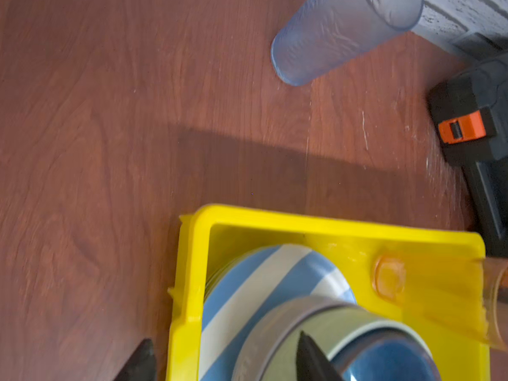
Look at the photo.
Which of the gripper's sides, left or right, faces away from the bluish tumbler from the wrist camera's view? left
Which way should a virtual pan shift the view, right or left, so that the bluish tumbler drifts toward the centre? right
